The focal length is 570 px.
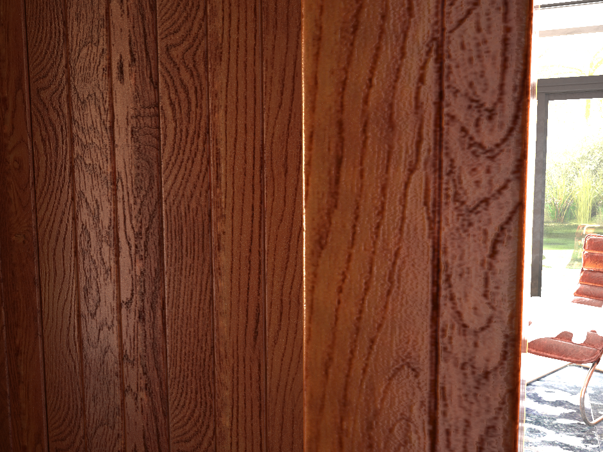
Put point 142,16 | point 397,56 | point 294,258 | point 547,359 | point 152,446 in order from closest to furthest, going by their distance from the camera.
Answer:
point 397,56 < point 294,258 < point 142,16 < point 152,446 < point 547,359

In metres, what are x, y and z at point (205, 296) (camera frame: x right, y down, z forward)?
(-0.20, 0.14, 1.16)

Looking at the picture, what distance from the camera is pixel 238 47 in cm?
108

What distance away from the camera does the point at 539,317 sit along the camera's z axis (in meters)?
3.28

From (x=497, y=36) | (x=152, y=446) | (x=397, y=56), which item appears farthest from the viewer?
(x=152, y=446)

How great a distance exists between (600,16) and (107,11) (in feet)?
13.5

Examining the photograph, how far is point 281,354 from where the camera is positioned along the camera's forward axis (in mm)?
1101

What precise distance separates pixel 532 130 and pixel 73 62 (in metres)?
1.05

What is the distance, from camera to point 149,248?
120 cm

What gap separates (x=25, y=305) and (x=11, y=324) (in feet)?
0.24

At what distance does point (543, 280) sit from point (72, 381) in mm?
4047

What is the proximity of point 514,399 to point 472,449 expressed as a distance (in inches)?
1.8

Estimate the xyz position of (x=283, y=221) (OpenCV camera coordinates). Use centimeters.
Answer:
(-3, -1, 107)

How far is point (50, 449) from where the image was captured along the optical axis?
1.37 meters

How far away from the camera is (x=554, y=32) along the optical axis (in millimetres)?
4310

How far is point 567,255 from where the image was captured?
4.45 meters

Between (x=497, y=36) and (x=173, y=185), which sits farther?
(x=173, y=185)

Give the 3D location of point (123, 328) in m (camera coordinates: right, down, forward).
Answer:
(-0.39, 0.22, 1.25)

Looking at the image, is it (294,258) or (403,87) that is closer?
(403,87)

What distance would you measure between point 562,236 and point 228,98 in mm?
4015

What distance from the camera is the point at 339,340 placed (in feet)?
1.35

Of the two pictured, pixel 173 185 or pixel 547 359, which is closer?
pixel 173 185

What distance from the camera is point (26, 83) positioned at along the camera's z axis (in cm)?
129
